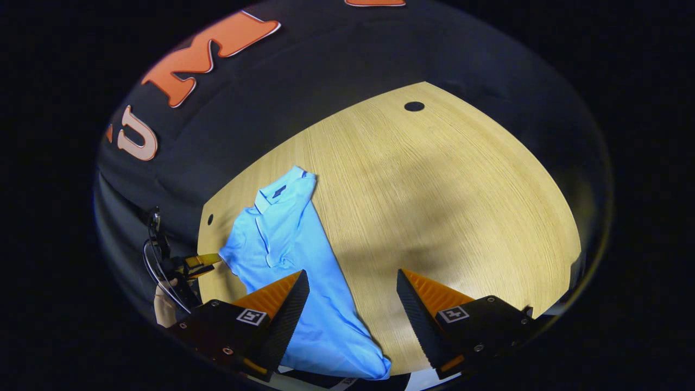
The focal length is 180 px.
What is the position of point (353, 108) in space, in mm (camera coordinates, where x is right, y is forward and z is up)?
(17, 457, 315)

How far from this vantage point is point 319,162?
403 millimetres

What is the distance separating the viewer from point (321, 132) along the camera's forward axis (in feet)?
1.52

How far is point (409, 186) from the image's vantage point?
27.3cm

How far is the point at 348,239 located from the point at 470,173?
0.24 metres

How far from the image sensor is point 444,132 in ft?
0.95

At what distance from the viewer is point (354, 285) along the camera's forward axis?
234mm

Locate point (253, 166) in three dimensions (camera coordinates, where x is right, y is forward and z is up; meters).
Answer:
(-0.345, 0.556, 0.137)

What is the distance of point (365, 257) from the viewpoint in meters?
0.25

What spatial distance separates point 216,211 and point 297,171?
452 mm

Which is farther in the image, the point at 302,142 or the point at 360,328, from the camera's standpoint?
the point at 302,142

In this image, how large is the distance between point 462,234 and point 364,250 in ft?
0.49

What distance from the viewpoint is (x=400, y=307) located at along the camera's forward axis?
7.53 inches

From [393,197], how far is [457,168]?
0.13 meters

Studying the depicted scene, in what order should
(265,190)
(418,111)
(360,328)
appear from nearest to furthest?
(360,328), (418,111), (265,190)

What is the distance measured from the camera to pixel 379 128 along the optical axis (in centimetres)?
37.1

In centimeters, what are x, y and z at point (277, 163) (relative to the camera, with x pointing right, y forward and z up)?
(-21.4, 48.6, 12.6)

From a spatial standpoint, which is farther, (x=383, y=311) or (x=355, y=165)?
(x=355, y=165)

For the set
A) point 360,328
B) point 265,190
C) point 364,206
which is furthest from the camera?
point 265,190

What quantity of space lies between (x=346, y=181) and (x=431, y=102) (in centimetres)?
32.7

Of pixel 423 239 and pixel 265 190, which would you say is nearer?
pixel 423 239

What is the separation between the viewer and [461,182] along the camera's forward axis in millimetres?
234

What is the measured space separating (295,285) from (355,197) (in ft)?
0.71
